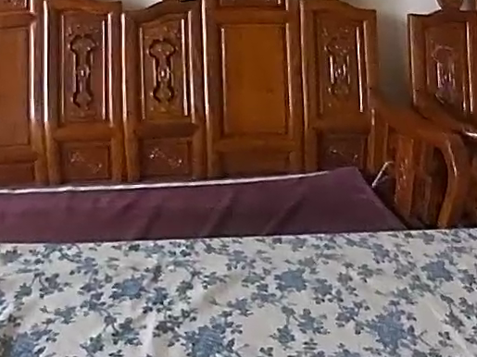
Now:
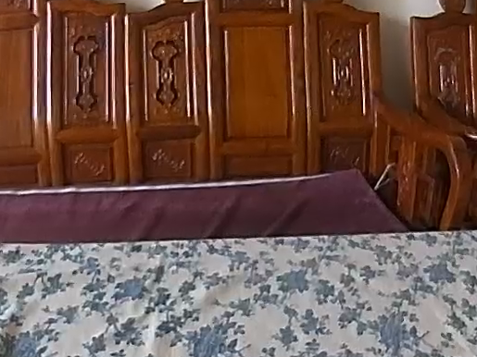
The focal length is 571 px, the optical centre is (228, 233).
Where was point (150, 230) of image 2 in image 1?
[147, 229]
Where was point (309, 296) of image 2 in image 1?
[307, 295]
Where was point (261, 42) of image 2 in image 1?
[258, 39]
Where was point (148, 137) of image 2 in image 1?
[145, 135]
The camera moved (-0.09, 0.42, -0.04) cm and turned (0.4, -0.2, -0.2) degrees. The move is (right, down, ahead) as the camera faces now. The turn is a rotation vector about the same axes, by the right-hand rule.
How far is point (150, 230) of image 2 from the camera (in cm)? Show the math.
Match in image 1: (147, 229)
Lens distortion: small
Without the rotation = (147, 229) rotated by (-0.4, 0.2, 0.2) degrees = (149, 233)
Disparity in y = 233 − 230 = 3 px, too small to triangulate
Estimated depth ≈ 124.6 cm
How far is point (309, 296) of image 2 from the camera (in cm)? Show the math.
Match in image 1: (307, 295)
Lens distortion: small
Without the rotation = (307, 295) rotated by (-0.4, 0.2, 0.2) degrees = (309, 299)
Disparity in y = 299 − 296 = 3 px, too small to triangulate
Estimated depth ≈ 78.4 cm
